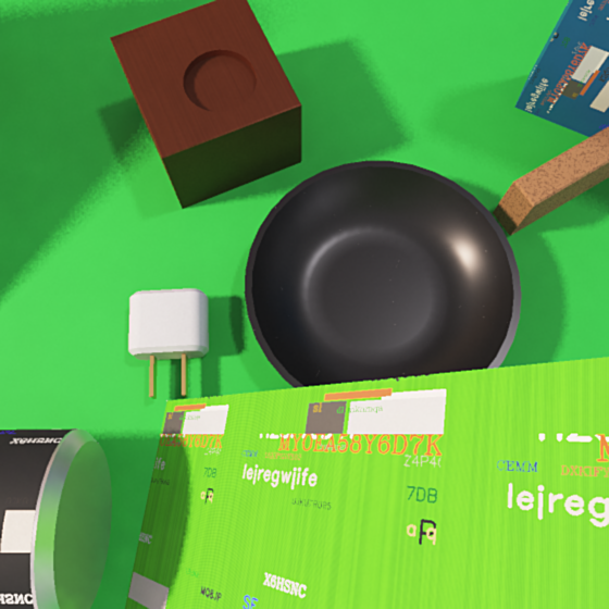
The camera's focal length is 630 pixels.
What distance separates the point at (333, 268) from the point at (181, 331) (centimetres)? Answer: 7.1
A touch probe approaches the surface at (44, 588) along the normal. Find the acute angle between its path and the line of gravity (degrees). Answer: 53
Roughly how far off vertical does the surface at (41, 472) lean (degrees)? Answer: 60
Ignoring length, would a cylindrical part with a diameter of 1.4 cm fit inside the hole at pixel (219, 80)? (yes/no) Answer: Yes
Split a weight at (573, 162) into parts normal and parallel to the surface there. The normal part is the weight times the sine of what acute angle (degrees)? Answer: 90
